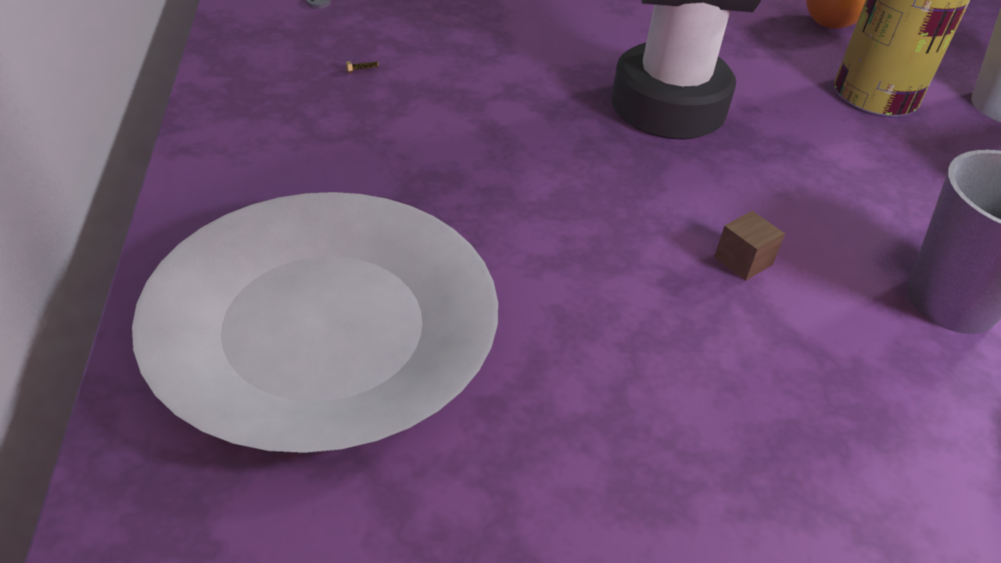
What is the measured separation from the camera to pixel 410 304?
46.9cm

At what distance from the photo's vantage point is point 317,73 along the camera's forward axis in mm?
640

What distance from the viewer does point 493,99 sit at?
2.070 feet

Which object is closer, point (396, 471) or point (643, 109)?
point (396, 471)

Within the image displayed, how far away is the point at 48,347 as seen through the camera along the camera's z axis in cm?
47.3

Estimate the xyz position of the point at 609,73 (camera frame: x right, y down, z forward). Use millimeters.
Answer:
(86, -164, 670)

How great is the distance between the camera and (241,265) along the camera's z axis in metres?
0.475

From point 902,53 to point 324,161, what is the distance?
1.364 ft

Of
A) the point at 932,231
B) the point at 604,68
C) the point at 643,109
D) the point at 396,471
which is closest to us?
the point at 396,471

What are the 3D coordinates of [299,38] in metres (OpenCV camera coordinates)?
(-0.159, -0.192, 0.675)

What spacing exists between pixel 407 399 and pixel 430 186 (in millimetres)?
185

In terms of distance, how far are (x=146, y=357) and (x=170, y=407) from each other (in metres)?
0.035

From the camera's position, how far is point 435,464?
1.315 ft

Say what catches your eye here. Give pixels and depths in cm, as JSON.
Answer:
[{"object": "bolt", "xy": [360, 66], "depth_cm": 64.2}, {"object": "plate", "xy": [315, 322], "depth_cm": 45.4}]

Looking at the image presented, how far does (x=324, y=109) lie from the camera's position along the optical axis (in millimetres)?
606

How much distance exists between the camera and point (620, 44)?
70.4cm

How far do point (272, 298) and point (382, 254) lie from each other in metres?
0.067
